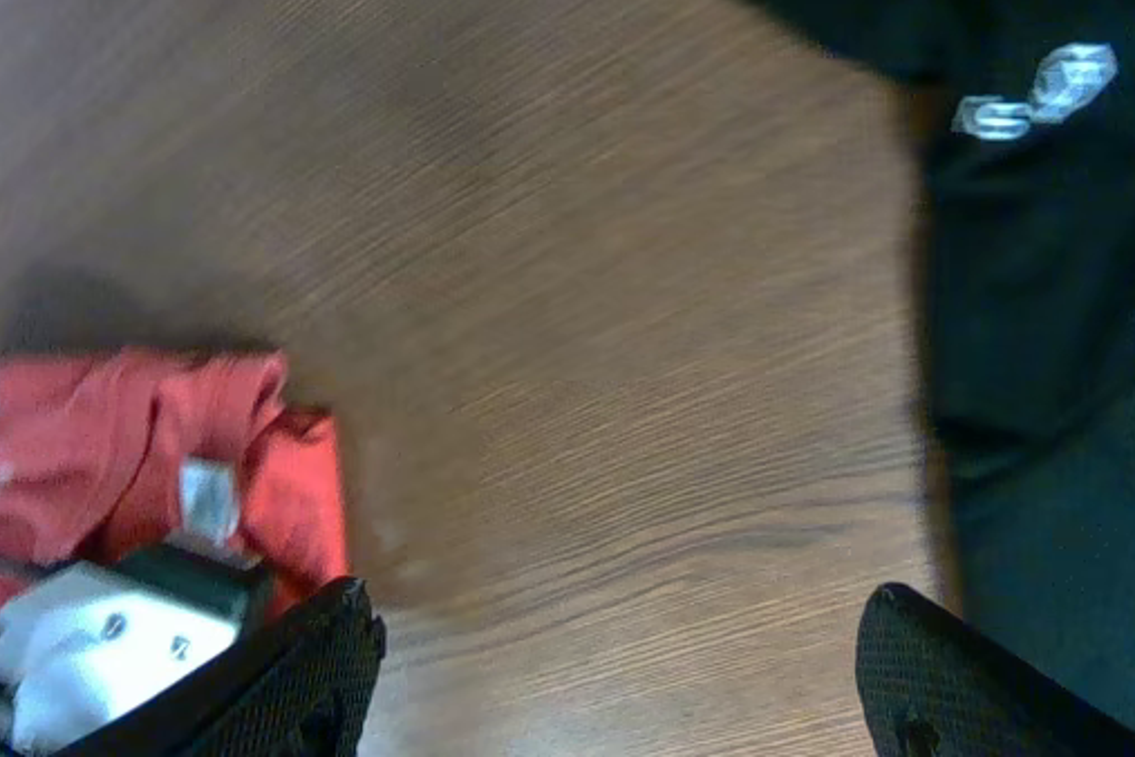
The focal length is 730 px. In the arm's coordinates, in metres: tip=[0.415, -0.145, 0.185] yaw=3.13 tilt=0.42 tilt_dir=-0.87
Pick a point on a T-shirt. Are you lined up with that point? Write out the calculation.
T-shirt: at (1131, 182)
Where the gripper would land: (758, 386)
Gap right in the picture ≈ 0.114 m
Gap up in the picture ≈ 0.072 m
Picture right, in the arm's axes = (cos(yaw), sin(yaw)) = (cos(3.13), sin(3.13)) = (-1.000, 0.012)
Picture up, in the arm's axes = (-sin(yaw), cos(yaw)) = (-0.012, -1.000)
Move = gap right × picture right + gap up × picture up = 0.114 × (-1.000, 0.012) + 0.072 × (-0.012, -1.000) = (-0.115, -0.071) m
New position = tip + move = (0.415, -0.145) + (-0.115, -0.071) = (0.300, -0.216) m
Length of the move = √((-0.115)² + (-0.071)²) = 0.135 m
Lined up (within 0.02 m)? 0.135 ≥ 0.02, so no
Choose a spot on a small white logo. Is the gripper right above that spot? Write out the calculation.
Small white logo: at (1077, 66)
Where the gripper would land: (758, 386)
Gap right in the picture ≈ 0.094 m
Gap up in the picture ≈ 0.105 m
Picture right, in the arm's axes = (cos(yaw), sin(yaw)) = (cos(3.13), sin(3.13)) = (-1.000, 0.012)
Picture up, in the arm's axes = (-sin(yaw), cos(yaw)) = (-0.012, -1.000)
Move = gap right × picture right + gap up × picture up = 0.094 × (-1.000, 0.012) + 0.105 × (-0.012, -1.000) = (-0.095, -0.104) m
New position = tip + move = (0.415, -0.145) + (-0.095, -0.104) = (0.320, -0.249) m
Length of the move = √((-0.095)² + (-0.104)²) = 0.141 m
Lined up (within 0.02 m)? 0.141 ≥ 0.02, so no
